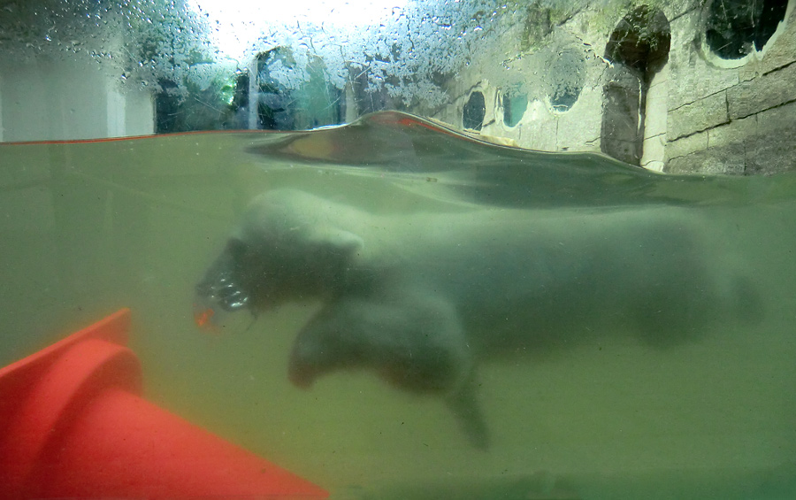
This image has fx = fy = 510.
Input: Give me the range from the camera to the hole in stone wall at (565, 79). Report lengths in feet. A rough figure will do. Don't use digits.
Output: Twelve feet
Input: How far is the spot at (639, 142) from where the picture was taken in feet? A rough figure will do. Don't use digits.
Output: Twelve feet
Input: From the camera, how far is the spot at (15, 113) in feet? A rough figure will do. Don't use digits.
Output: Eleven feet
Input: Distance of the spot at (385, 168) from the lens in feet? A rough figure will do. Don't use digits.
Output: Thirteen feet
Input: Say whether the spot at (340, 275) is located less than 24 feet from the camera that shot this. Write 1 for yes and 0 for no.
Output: 1
